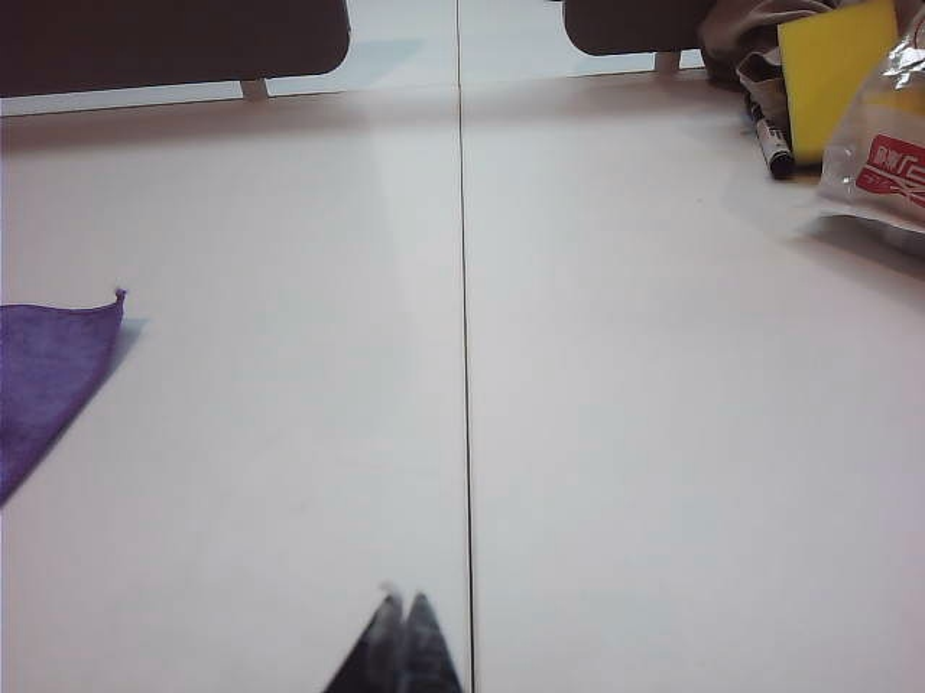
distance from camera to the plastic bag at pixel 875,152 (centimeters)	35.2
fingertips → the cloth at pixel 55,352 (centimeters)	31.3
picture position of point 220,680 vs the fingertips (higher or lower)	lower
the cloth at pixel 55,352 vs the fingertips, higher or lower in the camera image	higher
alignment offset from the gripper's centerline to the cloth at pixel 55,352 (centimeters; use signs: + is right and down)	[-20.5, 9.6]
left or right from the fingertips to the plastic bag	right
